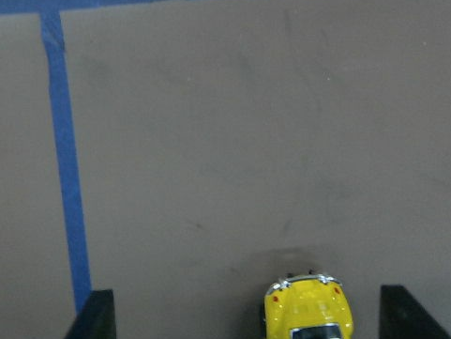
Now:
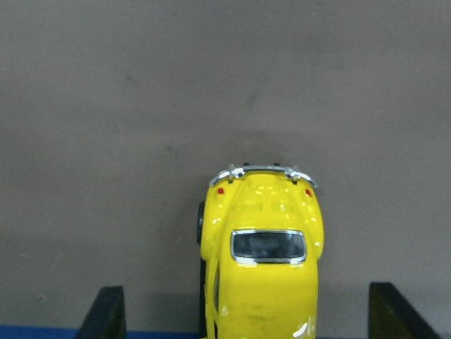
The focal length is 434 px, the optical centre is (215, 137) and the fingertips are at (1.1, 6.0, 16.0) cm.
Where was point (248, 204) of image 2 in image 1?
[297, 307]
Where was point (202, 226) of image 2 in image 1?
[265, 325]
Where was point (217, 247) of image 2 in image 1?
out of view
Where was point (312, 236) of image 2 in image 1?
[344, 320]
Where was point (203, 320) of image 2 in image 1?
out of view
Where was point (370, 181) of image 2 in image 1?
[377, 272]
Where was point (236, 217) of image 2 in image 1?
[290, 318]
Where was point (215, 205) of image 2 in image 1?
[273, 309]
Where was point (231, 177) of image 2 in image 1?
[281, 288]
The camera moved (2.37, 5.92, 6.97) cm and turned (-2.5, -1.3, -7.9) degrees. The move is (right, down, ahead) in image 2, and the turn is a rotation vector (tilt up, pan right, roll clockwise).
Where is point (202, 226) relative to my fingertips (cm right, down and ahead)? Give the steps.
Same point in image 1: (265, 325)
Lens distortion: small
Without the rotation = (265, 325) rotated by (2.5, 1.3, 7.9) degrees = (249, 309)
Shift in y = 309 − 226 = 83 px
Pixels from centre = 309 − 137 = 172 px
Depth = (focal length × move down − pixels from centre × move ahead) / shift = (434 × 5.92 − 172 × 6.97) / 83 = (2569.28 − 1198.84) / 83 = 1370.44 / 83 = 16.5 cm
Right of the camera = (x − centre x) × depth / focal length = (202 − 215) × 16.5 / 434 = -0.5 cm
Down from the camera = (y − centre y) × depth / focal length = (226 − 137) × 16.5 / 434 = 3.4 cm
From the fingertips = (right, down, depth) − fingertips = (-0.5, 3.4, 16.5) − (1.1, 6.0, 16.0) = (-1.6, -2.6, 0.5) cm
Would the fingertips close on that exact spot? no
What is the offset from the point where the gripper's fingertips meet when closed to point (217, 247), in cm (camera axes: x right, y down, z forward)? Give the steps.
Same point in image 1: out of view, so can't triangulate
Depth ≈ 14.1 cm
Right of the camera = (x − centre x) × depth / focal length = (217 − 215) × 14.1 / 434 = 0.1 cm
Down from the camera = (y − centre y) × depth / focal length = (247 − 137) × 14.1 / 434 = 3.6 cm
From the fingertips = (right, down, depth) − fingertips = (0.1, 3.6, 14.1) − (1.1, 6.0, 16.0) = (-1.0, -2.4, -1.9) cm
Would the fingertips close on that exact spot? no
